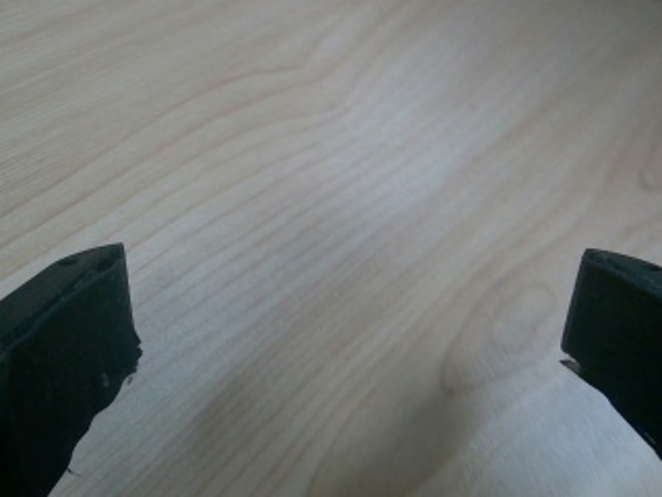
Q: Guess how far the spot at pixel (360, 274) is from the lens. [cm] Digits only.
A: 13.3
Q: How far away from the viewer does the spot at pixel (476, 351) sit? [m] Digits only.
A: 0.124
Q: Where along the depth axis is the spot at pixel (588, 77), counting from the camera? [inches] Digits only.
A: 6.9
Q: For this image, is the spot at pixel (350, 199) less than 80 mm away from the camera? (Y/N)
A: N
